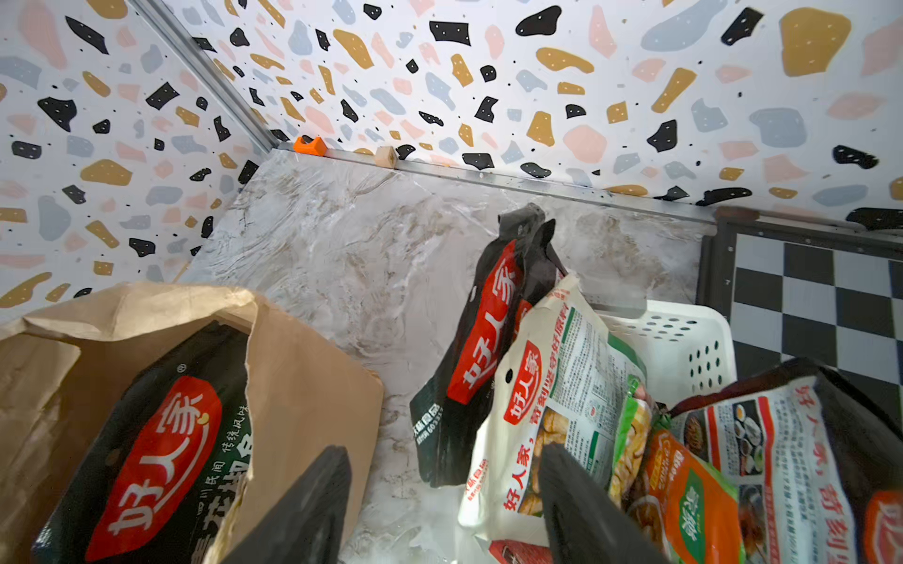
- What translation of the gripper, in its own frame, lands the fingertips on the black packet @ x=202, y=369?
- The hand-frame displacement from the fingertips to the black packet @ x=202, y=369 is 19.1 cm to the left, 8.0 cm down and 12.8 cm forward.
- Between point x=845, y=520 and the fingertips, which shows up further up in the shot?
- The fingertips are further up in the shot.
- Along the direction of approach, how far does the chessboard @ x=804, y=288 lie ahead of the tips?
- That'd be 22.0 cm.
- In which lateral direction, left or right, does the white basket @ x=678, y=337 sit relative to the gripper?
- Going by the photo, right.
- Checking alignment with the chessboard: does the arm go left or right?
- That's right.
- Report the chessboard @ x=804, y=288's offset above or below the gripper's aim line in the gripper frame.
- In the end effector's frame, the vertical correction needed to align with the chessboard @ x=804, y=288 is 6.0 cm down.
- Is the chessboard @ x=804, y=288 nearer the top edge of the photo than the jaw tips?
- Yes.
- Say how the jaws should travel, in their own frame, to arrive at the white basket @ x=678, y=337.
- It's 24.4 cm to the right, 11.1 cm down and 21.2 cm forward.
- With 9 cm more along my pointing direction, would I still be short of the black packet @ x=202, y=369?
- Yes
